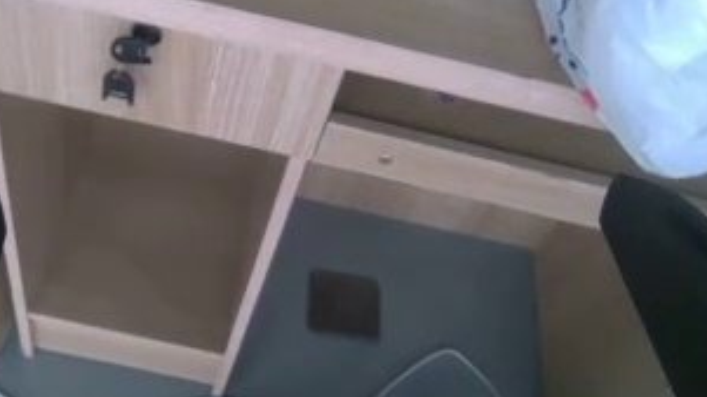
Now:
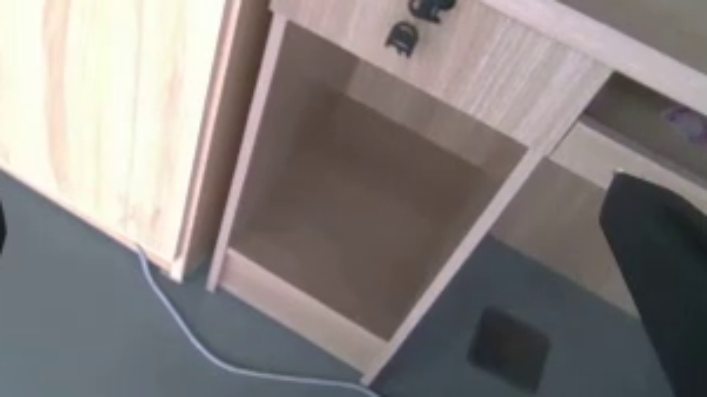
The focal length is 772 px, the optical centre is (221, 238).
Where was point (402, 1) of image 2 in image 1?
[104, 48]
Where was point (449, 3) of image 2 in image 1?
[154, 39]
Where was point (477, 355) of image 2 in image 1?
[315, 321]
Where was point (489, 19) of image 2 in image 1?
[202, 48]
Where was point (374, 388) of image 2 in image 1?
[228, 395]
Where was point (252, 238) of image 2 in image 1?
[52, 291]
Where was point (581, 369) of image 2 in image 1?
[412, 301]
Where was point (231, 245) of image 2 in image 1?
[31, 310]
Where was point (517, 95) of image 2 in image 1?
[259, 110]
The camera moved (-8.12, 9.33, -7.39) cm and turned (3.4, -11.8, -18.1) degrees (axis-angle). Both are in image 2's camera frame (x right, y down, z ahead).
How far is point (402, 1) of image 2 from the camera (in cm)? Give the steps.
In image 1: (104, 48)
Lens distortion: small
With the camera's turn undone = (104, 48) rotated by (-3.4, 11.8, 18.1) degrees = (318, 94)
Shift in y = 94 - 1 = 93 px
Pixels from centre = 94 - 238 = -144 px
Depth = (focal length * move down - pixels from centre * move ahead) / shift = (772 * 9.33 - (-144) * (-7.39)) / 93 = (7202.76 - 1064.16) / 93 = 6138.6 / 93 = 66.0 cm
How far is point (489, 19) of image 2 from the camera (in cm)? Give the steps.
In image 1: (202, 48)
Lens distortion: small
With the camera's turn undone = (202, 48) rotated by (-3.4, 11.8, 18.1) degrees = (413, 120)
Shift in y = 120 - 19 = 101 px
Pixels from centre = 120 - 238 = -118 px
Depth = (focal length * move down - pixels from centre * move ahead) / shift = (772 * 9.33 - (-118) * (-7.39)) / 101 = (7202.76 - 872.02) / 101 = 6330.74 / 101 = 62.7 cm
